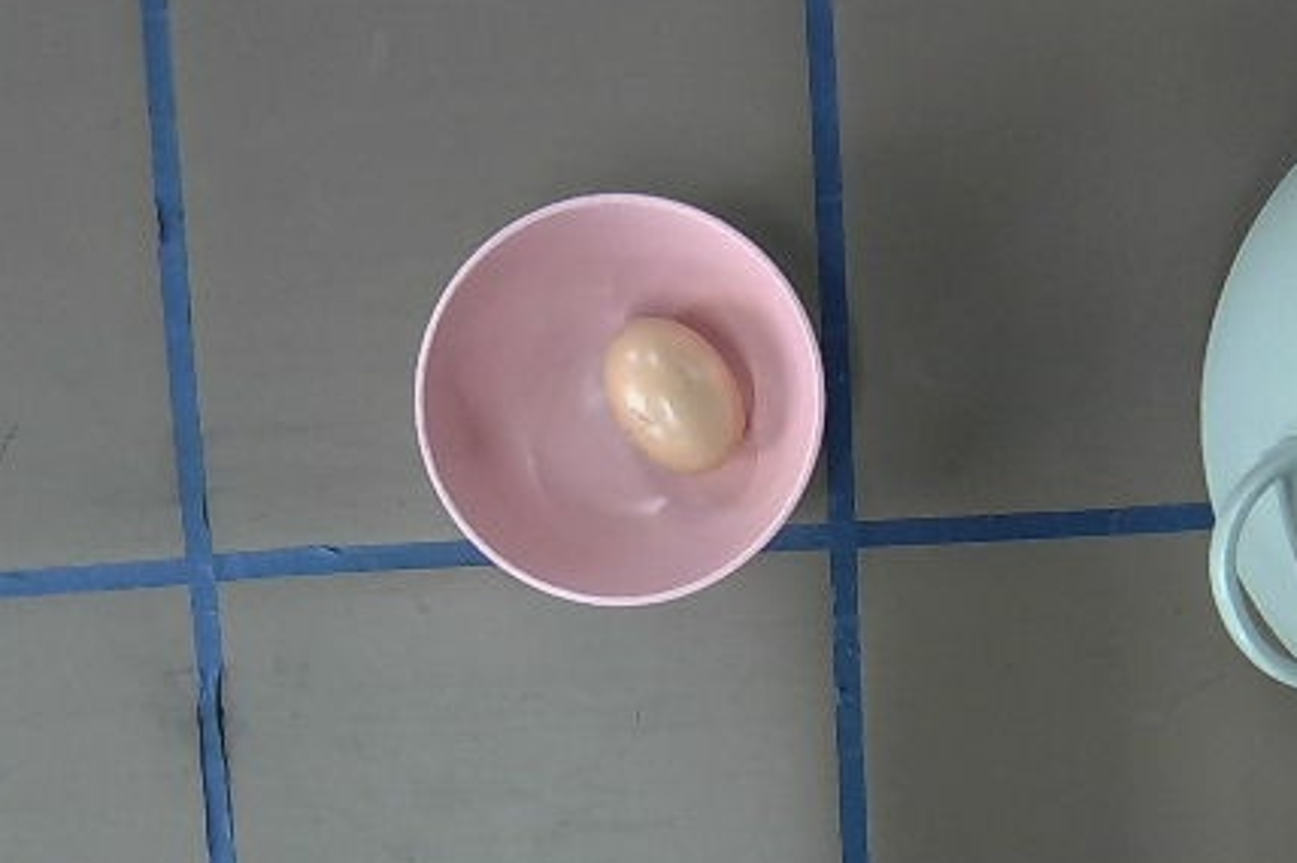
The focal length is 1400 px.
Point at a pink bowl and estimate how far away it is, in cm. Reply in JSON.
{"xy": [537, 476], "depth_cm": 50.6}
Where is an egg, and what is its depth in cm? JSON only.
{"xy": [674, 392], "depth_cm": 47.6}
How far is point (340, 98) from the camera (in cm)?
51.0
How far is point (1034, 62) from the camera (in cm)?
49.8
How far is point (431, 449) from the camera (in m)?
0.464
